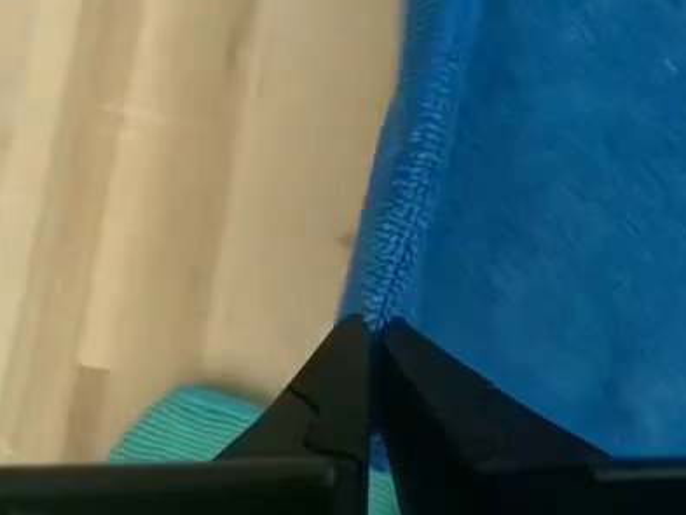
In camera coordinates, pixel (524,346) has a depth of 14.8cm.
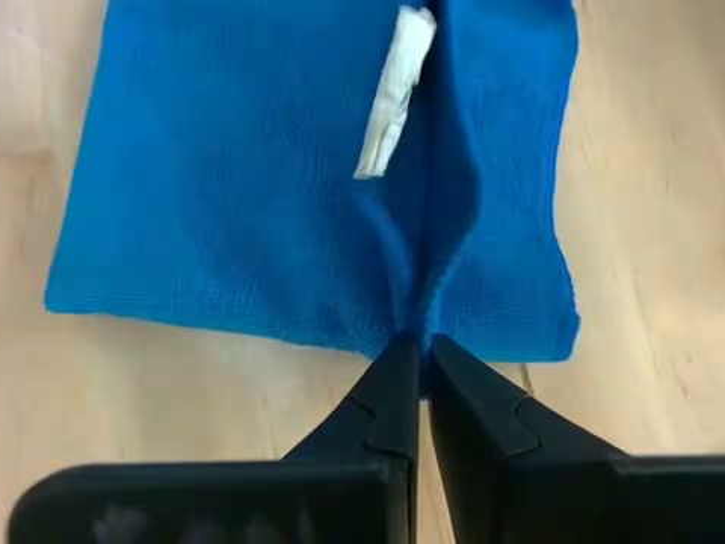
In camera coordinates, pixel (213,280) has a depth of 14.4cm.
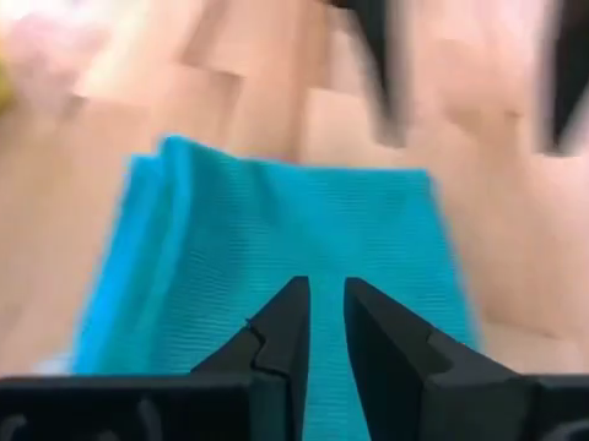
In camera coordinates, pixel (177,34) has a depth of 25.5cm.
